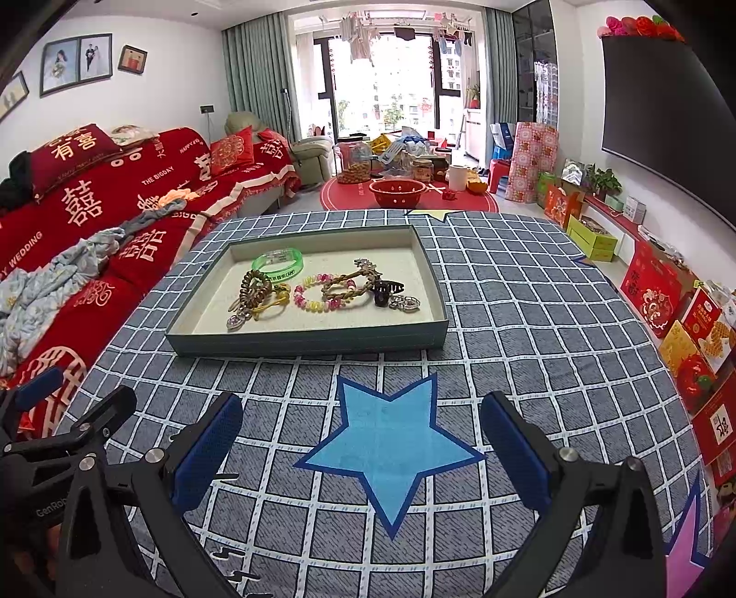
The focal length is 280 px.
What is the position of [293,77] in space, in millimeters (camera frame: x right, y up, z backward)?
(-779, 2776, -2375)

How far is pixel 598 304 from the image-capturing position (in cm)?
28.2

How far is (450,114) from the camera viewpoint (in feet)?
11.981

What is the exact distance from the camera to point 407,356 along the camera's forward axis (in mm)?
257

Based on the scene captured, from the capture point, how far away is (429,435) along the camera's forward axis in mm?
195

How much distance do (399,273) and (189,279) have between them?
33.8 cm

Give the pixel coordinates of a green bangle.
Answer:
[277,262]

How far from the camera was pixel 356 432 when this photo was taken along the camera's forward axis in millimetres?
203

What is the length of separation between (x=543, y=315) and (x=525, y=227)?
26.6cm

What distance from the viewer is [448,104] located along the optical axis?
3.540 m

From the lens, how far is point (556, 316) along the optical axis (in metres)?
0.276

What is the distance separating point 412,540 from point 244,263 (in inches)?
16.55

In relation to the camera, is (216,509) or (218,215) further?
(218,215)

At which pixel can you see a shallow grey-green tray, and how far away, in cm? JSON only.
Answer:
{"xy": [303, 340], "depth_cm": 25.0}

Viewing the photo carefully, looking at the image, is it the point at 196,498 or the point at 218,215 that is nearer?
the point at 196,498

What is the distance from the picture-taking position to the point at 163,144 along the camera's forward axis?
137.5 centimetres

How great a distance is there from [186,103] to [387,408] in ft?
10.084

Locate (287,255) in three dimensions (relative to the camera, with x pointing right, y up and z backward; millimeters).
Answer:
(-108, 86, -403)

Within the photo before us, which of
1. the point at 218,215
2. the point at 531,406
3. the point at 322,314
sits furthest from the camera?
the point at 218,215
